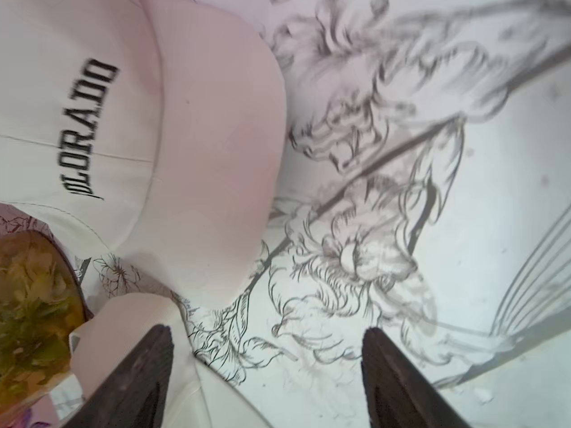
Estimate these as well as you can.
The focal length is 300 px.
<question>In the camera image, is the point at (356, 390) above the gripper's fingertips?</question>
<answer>no</answer>
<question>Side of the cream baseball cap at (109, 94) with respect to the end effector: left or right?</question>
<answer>left</answer>
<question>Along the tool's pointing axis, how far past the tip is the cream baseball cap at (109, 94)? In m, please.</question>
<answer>0.095</answer>
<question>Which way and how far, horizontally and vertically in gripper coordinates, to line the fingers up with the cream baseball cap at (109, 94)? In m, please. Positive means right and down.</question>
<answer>(-0.082, -0.051)</answer>
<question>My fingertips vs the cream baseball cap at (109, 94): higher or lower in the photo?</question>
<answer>lower</answer>
